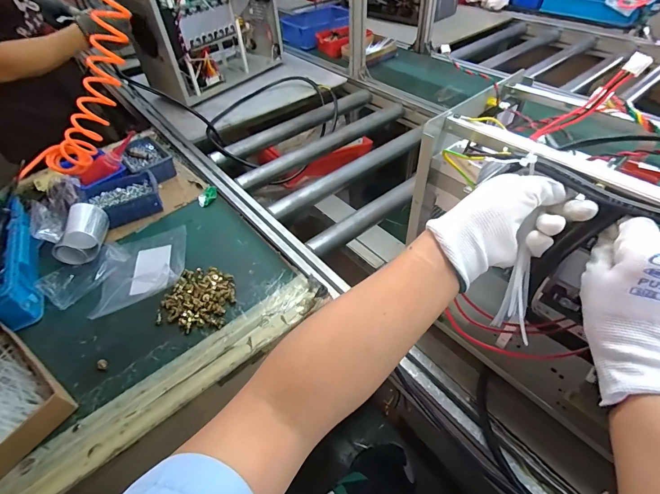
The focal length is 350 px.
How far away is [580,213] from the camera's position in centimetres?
28.3

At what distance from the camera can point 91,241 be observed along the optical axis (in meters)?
0.62

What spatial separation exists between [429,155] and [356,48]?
0.94 m

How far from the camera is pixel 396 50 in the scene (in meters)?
1.34

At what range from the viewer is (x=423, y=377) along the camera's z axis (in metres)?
0.49

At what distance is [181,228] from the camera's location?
2.313 feet

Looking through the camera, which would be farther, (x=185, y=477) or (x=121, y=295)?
(x=121, y=295)

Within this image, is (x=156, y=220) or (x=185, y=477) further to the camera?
(x=156, y=220)

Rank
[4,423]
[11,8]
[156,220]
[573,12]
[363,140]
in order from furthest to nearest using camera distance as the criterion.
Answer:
[573,12], [363,140], [11,8], [156,220], [4,423]

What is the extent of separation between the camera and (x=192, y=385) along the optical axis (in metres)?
0.48

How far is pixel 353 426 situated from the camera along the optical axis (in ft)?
3.73

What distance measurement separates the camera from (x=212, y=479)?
0.21 metres

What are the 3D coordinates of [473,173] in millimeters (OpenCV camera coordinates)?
(150, -77, 365)

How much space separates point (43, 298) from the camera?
1.940ft

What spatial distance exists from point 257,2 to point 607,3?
4.655 ft

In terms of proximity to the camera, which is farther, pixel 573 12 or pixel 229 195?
pixel 573 12

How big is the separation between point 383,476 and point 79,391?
19.96 inches

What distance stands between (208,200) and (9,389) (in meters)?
0.45

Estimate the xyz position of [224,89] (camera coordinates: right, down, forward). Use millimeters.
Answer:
(-373, -554, 1226)

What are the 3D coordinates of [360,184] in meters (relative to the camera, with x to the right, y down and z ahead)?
(0.138, -0.282, 1.566)

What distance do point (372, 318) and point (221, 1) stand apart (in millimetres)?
1243

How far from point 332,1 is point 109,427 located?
2436 millimetres

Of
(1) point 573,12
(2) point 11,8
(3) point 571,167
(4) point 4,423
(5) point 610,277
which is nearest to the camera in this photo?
(5) point 610,277
